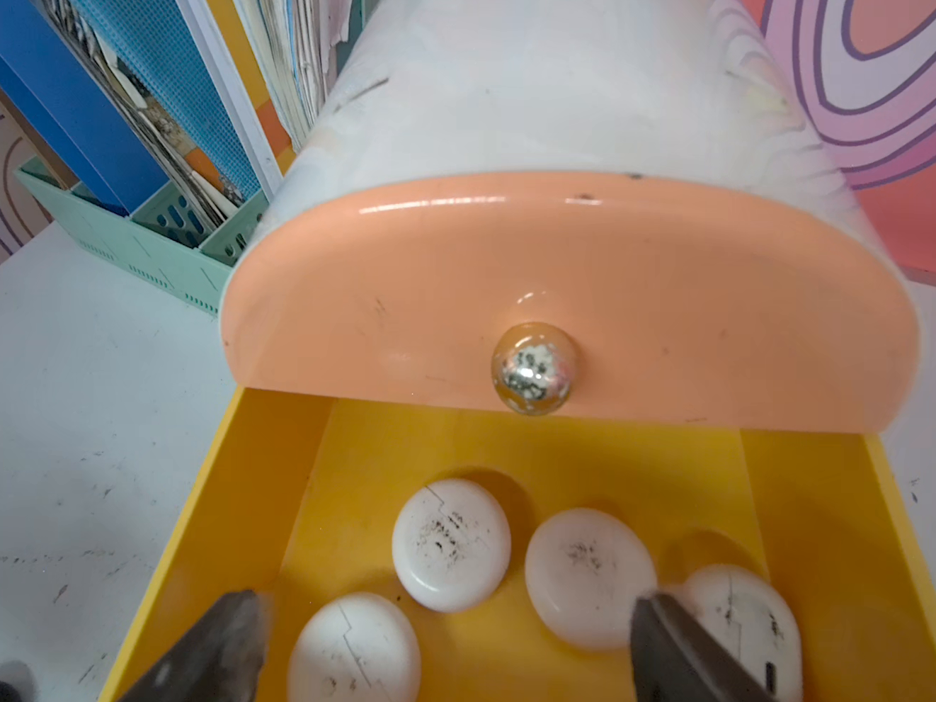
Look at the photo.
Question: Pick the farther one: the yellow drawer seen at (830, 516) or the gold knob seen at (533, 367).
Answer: The yellow drawer

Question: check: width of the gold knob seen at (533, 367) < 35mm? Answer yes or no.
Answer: Yes

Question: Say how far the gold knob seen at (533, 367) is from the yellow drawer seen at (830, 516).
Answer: 12.2cm

